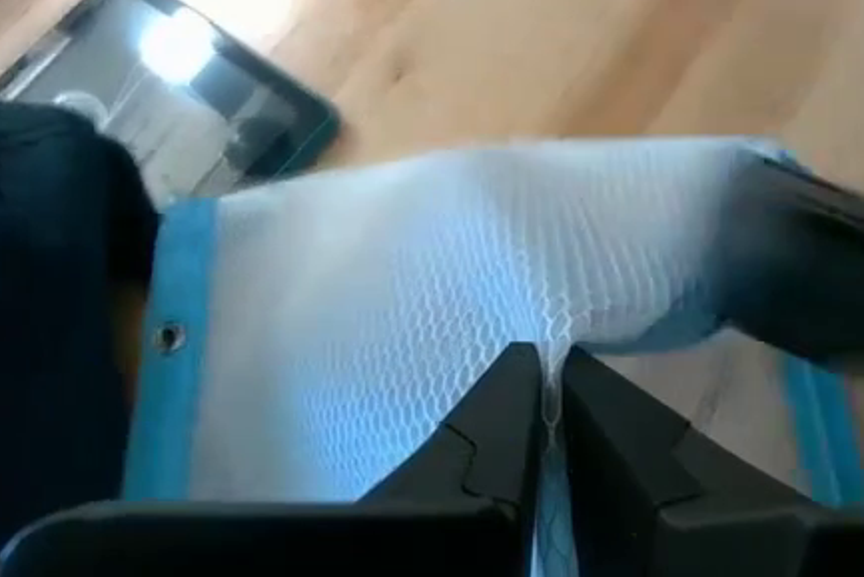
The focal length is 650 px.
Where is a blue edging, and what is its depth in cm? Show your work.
Position in the image: (817, 392)
Endpoints: (797, 437), (853, 423)
Apparent size = sqrt((853 - 797)^2 + (437 - 423)^2) = 58 px
Physical size ≈ 1.7 cm
Depth = focal length * physical size / apparent size = 650 * 1.7 / 58 = 19.1 cm
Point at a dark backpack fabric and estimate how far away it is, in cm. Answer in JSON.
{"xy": [0, 220], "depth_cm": 22.6}
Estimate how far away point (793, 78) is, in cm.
24.7
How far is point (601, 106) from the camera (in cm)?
26.0
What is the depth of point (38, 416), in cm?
21.9
